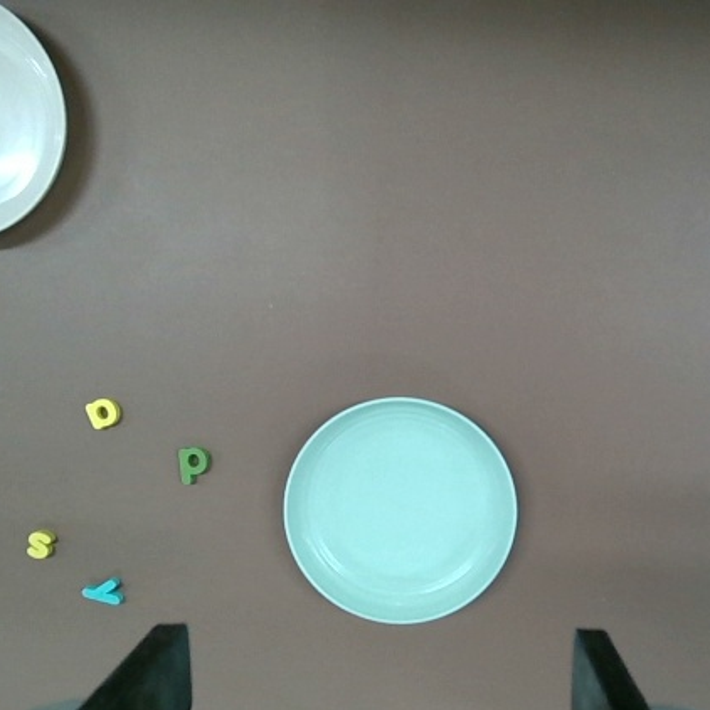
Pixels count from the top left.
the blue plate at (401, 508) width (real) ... 0.20 m
